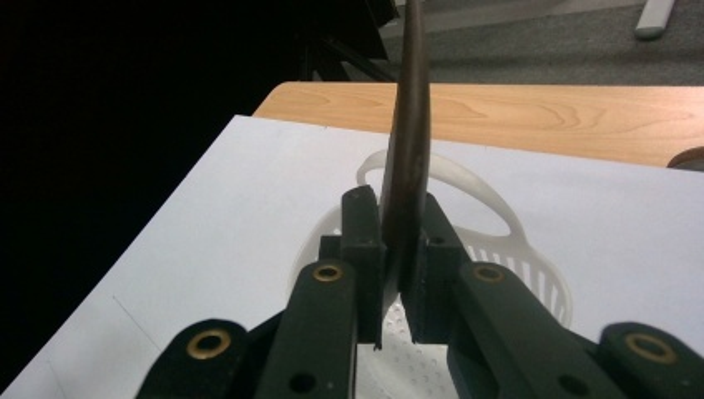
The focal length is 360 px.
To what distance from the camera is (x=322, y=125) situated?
446 mm

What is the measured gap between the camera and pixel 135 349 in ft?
1.207

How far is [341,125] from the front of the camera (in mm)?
459

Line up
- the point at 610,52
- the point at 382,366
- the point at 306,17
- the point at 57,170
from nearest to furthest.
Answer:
the point at 382,366
the point at 57,170
the point at 610,52
the point at 306,17

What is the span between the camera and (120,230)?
1036mm

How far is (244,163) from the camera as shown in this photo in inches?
18.66

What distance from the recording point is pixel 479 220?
282mm

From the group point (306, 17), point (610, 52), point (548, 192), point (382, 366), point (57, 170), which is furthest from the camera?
point (306, 17)

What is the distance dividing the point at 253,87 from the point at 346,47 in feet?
1.294

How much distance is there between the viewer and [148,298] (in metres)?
0.405

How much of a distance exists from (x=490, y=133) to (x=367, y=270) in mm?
312

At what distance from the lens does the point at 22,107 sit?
2.696 feet

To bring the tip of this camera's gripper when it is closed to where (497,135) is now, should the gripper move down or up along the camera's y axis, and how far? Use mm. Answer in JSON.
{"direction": "up", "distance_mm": 67}

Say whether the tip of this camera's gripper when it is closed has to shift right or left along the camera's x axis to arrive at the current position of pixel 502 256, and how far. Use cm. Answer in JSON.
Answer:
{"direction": "right", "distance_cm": 6.4}

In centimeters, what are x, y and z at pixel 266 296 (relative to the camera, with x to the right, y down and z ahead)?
(-7.8, 9.0, 33.2)

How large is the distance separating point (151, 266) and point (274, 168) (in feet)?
0.627

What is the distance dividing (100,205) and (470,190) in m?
1.118

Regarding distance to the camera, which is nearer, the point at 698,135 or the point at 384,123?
the point at 698,135

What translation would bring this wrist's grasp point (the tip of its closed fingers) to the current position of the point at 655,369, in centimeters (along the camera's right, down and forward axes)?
(3.3, 1.7, -6.3)

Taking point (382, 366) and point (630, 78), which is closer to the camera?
point (382, 366)

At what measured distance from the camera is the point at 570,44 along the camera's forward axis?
46.18 inches

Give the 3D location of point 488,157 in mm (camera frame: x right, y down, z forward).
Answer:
(118, -36, 309)

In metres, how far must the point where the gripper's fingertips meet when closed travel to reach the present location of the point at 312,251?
0.116

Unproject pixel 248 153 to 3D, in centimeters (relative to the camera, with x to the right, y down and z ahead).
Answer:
(-13.8, -6.0, 48.4)

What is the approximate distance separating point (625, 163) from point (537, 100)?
118 millimetres

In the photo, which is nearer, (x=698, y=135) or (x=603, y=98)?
(x=698, y=135)

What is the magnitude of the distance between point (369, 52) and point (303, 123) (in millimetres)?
1043
